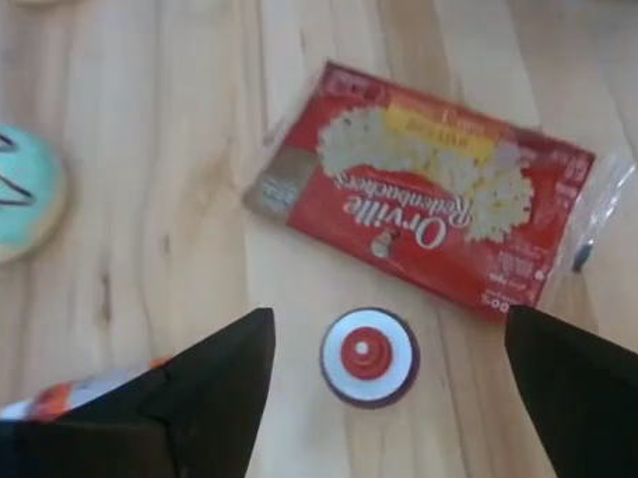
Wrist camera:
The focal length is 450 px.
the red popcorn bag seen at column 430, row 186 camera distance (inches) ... 9
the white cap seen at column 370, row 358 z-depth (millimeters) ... 136
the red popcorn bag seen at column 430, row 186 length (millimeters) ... 175
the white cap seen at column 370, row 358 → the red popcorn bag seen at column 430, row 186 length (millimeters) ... 127
